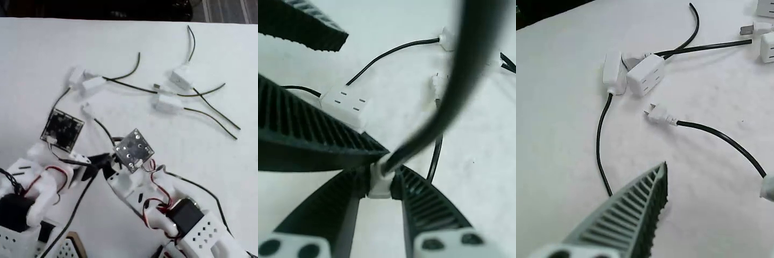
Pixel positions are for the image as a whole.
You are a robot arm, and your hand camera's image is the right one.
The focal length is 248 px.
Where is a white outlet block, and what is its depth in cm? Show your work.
Pixel: (646, 74)
Edge pixels: (630, 89), (663, 59)
Apparent size = √((663 − 630)² + (89 − 59)²) = 45 px
Actual size ≈ 5.4 cm
Distance = focal length × actual size / apparent size = 248 × 5.4 / 45 = 29.8 cm
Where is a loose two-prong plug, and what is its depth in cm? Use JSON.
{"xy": [657, 111], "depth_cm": 28.5}
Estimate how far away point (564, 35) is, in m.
0.383
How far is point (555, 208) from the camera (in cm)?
25.9
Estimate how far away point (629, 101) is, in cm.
30.4
